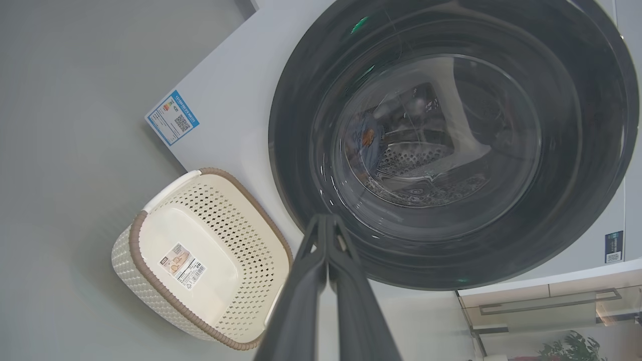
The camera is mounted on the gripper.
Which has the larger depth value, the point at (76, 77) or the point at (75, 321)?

The point at (76, 77)

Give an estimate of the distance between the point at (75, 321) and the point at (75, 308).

1.7 cm

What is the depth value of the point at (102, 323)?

35.0 cm

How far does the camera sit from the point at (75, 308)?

32.4 cm

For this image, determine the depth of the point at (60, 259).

32.0 cm

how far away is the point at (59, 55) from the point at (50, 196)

23.1 cm

